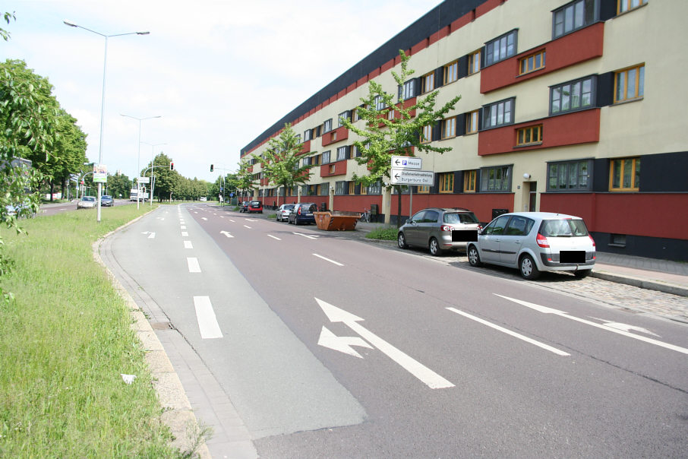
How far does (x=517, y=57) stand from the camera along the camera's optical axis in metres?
20.9

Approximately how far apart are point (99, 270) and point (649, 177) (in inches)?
619

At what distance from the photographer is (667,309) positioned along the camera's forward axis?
802 cm

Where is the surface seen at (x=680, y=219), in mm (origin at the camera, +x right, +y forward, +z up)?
(9973, 13828, 304)

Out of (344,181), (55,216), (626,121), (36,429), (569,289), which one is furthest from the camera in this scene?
(344,181)

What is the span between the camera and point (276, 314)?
6.77 meters

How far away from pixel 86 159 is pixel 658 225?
277 feet

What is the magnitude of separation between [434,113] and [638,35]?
8.29m

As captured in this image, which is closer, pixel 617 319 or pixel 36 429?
pixel 36 429

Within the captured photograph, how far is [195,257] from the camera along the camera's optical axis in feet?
42.4

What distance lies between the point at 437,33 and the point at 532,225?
2086cm

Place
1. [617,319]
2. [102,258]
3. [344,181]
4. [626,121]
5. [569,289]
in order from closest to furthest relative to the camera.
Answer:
[617,319] < [569,289] < [102,258] < [626,121] < [344,181]

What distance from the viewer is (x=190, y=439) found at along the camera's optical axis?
9.78 feet

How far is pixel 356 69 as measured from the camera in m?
41.4

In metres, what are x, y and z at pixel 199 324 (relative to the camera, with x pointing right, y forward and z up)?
(-1.91, 6.17, -1.26)

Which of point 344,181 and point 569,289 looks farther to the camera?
point 344,181

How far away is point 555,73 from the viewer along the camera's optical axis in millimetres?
18859

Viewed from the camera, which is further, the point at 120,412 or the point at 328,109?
the point at 328,109

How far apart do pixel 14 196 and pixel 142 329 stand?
213cm

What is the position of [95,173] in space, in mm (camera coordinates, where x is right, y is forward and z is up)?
(-12632, 23719, 2835)

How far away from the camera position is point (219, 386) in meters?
4.12

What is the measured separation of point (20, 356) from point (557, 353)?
17.2ft

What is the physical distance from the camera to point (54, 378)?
3.51 metres
